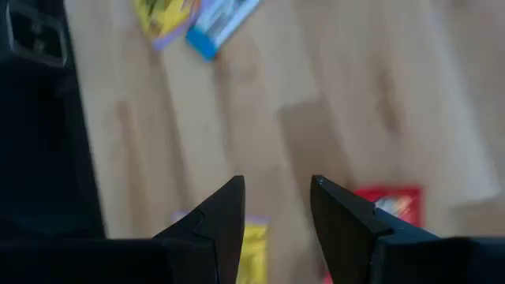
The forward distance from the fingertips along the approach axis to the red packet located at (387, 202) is 0.057 metres.
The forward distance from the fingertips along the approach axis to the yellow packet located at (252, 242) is 0.061 metres.
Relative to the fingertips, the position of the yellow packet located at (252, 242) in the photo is lower.
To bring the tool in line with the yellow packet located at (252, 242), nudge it left.
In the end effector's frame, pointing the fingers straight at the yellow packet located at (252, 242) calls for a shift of 0.014 metres to the left and 0.085 metres down.
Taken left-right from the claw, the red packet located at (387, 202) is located 0.080 metres to the right.
